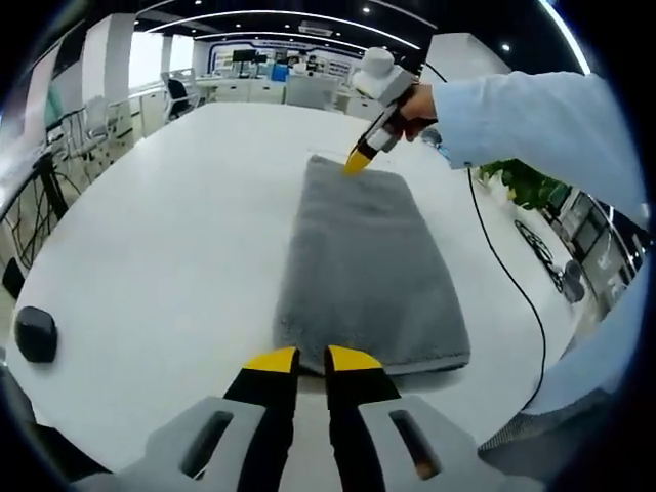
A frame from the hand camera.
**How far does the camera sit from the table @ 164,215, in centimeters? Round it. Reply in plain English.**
In camera coordinates, the table @ 164,215 has a depth of 22 cm.

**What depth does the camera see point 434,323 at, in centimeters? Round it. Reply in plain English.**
The picture puts point 434,323 at a depth of 17 cm.

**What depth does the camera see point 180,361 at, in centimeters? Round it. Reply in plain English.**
Point 180,361 is at a depth of 13 cm.

